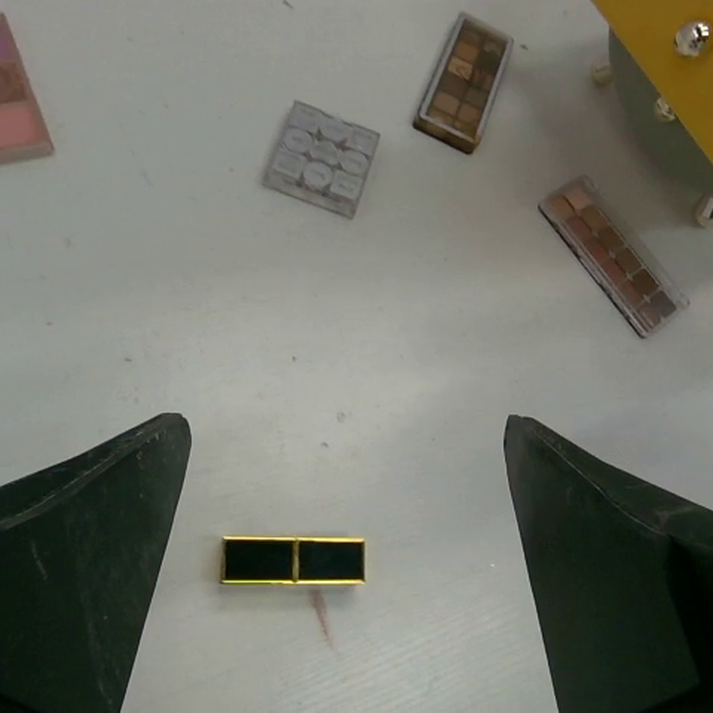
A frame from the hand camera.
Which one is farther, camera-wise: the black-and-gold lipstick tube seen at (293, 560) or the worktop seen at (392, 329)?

The worktop is further away.

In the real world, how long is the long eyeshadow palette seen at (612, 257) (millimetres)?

It's about 130 mm long.

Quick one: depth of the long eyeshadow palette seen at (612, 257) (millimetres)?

It's about 443 mm away.

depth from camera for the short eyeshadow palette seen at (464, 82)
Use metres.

Looks like 0.461 m.

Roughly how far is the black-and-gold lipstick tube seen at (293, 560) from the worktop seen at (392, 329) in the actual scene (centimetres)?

roughly 15.7 cm

